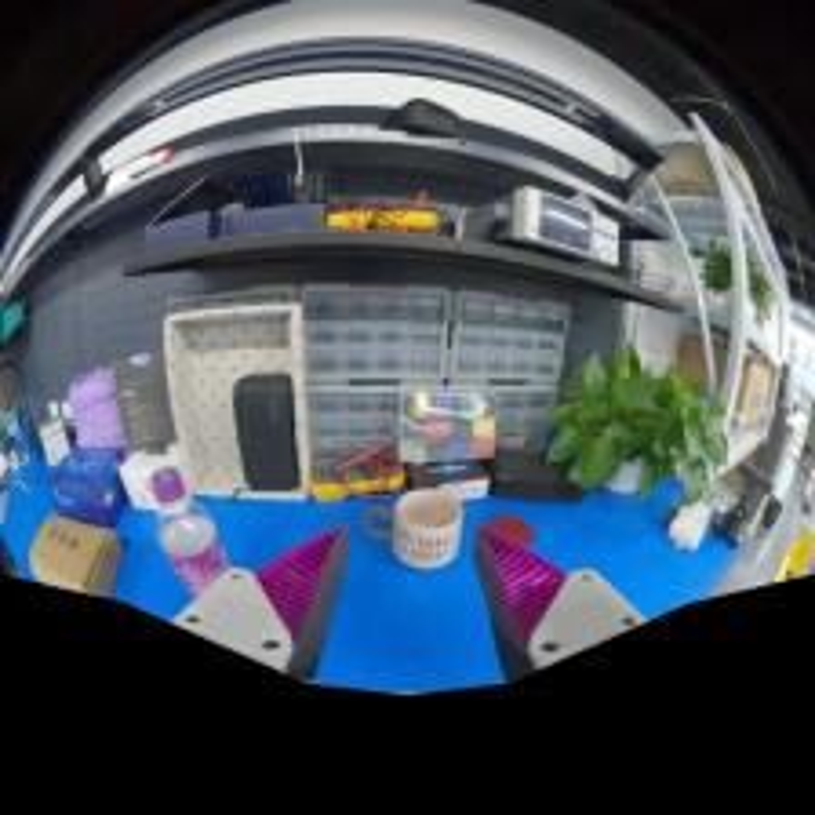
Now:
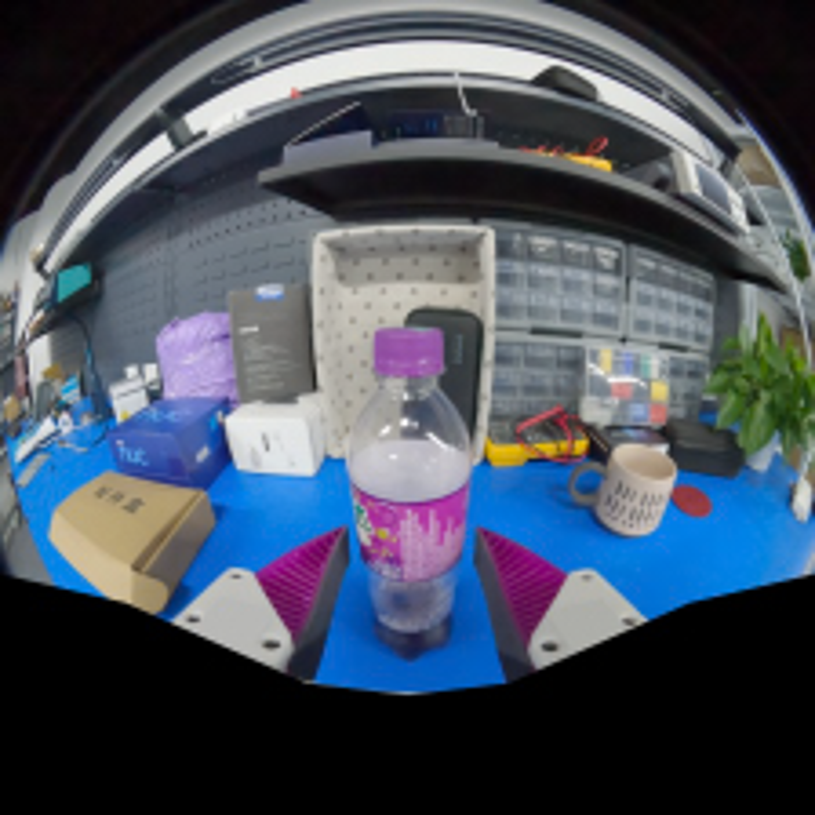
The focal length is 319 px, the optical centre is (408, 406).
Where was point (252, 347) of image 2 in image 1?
[132, 407]
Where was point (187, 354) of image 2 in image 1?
[89, 410]
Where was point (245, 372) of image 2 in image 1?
[129, 428]
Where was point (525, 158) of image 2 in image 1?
[324, 237]
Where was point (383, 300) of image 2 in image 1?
[223, 364]
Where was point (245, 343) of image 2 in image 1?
[127, 404]
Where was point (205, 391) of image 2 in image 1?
[105, 441]
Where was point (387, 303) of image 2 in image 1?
[226, 367]
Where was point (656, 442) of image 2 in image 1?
[476, 476]
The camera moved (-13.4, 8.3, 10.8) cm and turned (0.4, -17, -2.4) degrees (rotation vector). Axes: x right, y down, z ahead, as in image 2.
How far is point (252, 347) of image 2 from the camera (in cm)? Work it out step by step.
Same point in image 1: (132, 407)
Lens distortion: too large to triangulate
Depth ≈ 47.4 cm
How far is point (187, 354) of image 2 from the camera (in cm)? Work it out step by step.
Same point in image 1: (89, 410)
Lens distortion: too large to triangulate
Depth ≈ 48.3 cm
